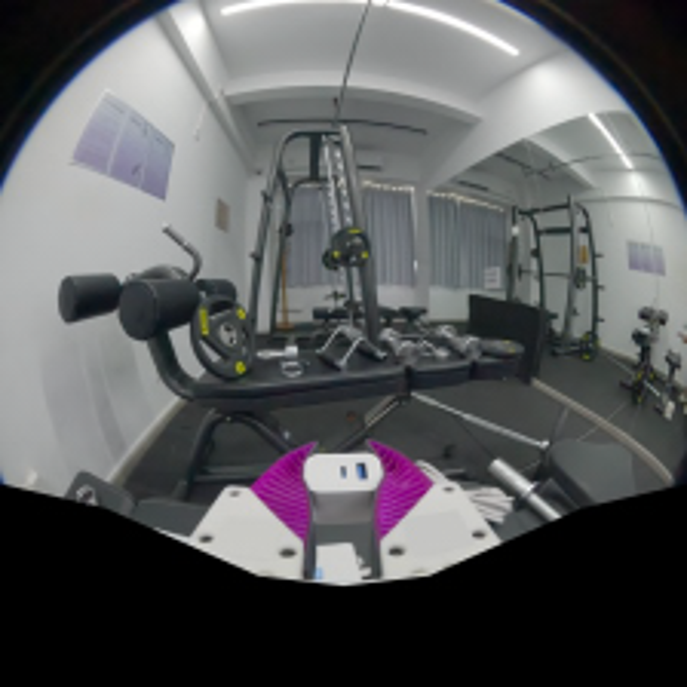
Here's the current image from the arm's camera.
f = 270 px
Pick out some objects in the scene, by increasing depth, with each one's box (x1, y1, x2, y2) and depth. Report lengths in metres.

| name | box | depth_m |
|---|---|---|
| silver metal handle | [488, 460, 561, 521] | 0.427 |
| black weight plate | [190, 297, 255, 380] | 0.729 |
| chrome dumbbell | [380, 328, 420, 365] | 0.822 |
| black weight plate | [482, 340, 524, 359] | 0.872 |
| chrome dumbbell | [417, 340, 451, 362] | 0.883 |
| black weight bench | [313, 307, 350, 325] | 2.610 |
| black weight bench | [399, 307, 426, 331] | 2.824 |
| gray curtain | [285, 187, 340, 288] | 4.166 |
| gray curtain | [362, 187, 414, 288] | 4.212 |
| gray curtain | [429, 196, 506, 288] | 4.437 |

